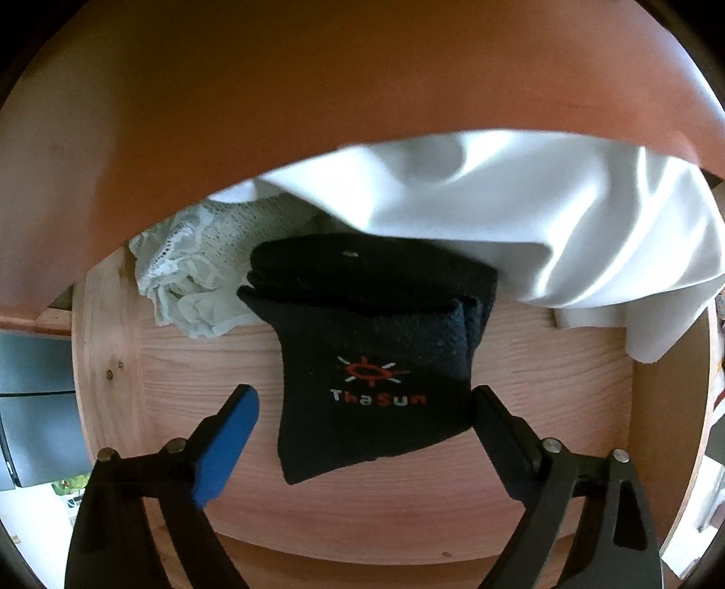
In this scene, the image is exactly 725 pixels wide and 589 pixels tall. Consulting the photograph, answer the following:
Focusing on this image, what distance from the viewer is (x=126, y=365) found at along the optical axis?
0.164 metres

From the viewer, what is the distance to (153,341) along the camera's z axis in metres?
0.167

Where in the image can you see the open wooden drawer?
[543,390]

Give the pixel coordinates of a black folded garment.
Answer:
[371, 363]

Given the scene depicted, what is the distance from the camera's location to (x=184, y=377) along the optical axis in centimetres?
15.7

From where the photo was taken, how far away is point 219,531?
0.148m

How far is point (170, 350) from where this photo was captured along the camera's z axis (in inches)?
6.37

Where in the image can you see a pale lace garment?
(190, 277)
